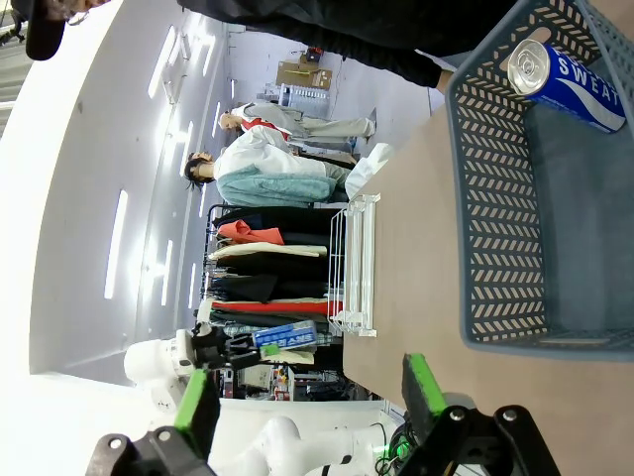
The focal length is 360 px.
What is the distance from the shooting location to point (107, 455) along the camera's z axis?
0.256 ft

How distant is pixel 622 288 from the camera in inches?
10.53

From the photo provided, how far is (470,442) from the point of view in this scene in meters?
0.086

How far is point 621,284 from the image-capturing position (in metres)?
0.269
